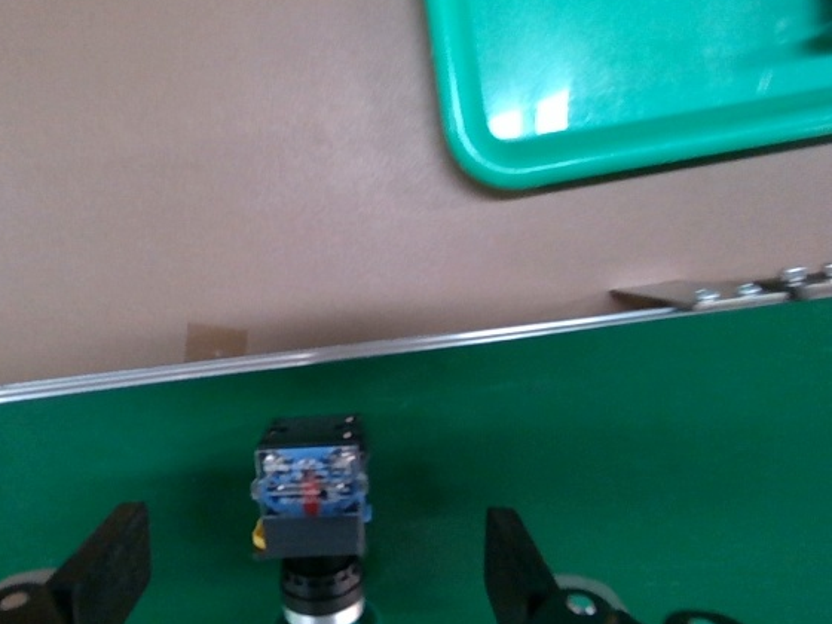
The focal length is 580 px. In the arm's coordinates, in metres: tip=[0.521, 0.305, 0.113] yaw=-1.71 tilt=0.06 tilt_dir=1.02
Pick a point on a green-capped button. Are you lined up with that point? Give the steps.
Green-capped button: at (312, 526)
Spot straight below the gripper: (323, 515)
Gap right in the image ~ -0.004 m
Gap up in the image ~ -0.004 m
Image right, in the arm's axes = (cos(yaw), sin(yaw)) = (cos(-1.71), sin(-1.71)) = (-0.139, -0.990)
Image up, in the arm's axes = (-sin(yaw), cos(yaw)) = (0.990, -0.139)
Move = gap right * image right + gap up * image up = -0.004 * (-0.139, -0.990) + (-0.004) * (0.990, -0.139) = (-0.003, 0.005) m
Target = tip + move = (0.521, 0.305) + (-0.003, 0.005) = (0.518, 0.310) m
Distance to move = sqrt((-0.003)**2 + 0.005**2) = 0.006 m
Lined up (within 0.02 m)? 0.006 < 0.02, so yes
